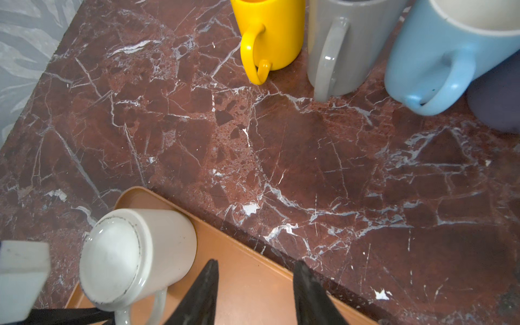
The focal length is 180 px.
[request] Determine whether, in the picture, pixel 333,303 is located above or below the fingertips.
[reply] below
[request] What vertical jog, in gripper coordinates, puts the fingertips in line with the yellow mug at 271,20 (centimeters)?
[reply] 13cm up
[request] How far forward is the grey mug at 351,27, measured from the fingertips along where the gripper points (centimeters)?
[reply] approximately 11cm
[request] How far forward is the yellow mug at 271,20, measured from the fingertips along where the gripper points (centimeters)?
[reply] approximately 17cm
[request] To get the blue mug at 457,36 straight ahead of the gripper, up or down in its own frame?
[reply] up
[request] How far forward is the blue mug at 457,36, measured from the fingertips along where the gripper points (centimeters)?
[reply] approximately 9cm
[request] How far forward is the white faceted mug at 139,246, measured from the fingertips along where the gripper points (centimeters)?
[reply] approximately 6cm
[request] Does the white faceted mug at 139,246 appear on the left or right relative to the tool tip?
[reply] left
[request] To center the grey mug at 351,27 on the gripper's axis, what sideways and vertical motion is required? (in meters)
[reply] 0.08m to the right; 0.11m up
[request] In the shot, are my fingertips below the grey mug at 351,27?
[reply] yes
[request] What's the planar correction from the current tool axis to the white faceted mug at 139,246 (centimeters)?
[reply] 10cm to the left; 5cm down
